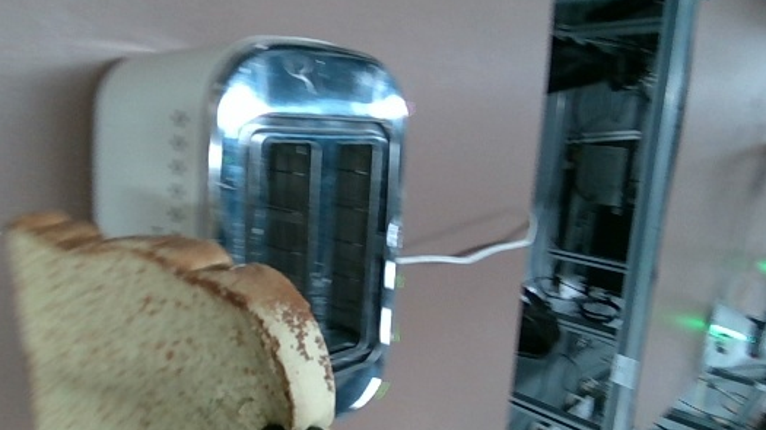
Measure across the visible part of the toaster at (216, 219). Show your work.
Physical size ~ 21.9 cm
Opposite edges: (95, 212), (401, 230)
Apparent size = sqrt((401 - 95)**2 + (230 - 212)**2) = 307 px
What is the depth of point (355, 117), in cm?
33.9
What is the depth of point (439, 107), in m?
0.676
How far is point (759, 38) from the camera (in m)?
1.529
